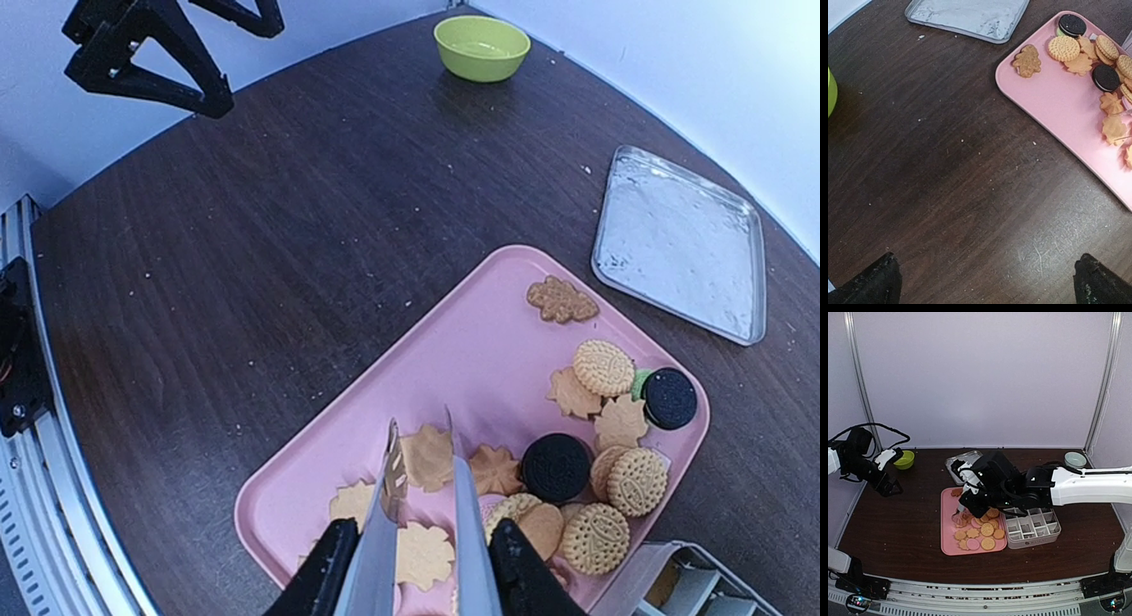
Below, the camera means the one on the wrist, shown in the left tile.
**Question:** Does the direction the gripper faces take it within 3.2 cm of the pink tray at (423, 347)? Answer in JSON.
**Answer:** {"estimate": false}

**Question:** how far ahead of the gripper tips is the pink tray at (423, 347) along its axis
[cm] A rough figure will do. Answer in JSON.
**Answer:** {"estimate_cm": 21}

